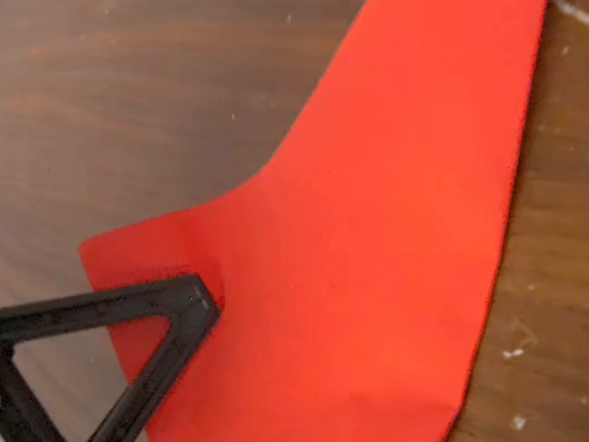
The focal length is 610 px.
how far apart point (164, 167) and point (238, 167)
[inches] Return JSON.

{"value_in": 2.1}

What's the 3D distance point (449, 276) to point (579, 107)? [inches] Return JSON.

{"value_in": 1.7}

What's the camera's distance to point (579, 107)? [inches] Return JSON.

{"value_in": 5.5}

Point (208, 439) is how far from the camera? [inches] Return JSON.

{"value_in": 7.2}

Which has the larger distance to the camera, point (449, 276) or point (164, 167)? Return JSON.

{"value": "point (164, 167)"}

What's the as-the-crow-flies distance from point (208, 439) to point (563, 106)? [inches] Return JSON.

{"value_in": 5.1}

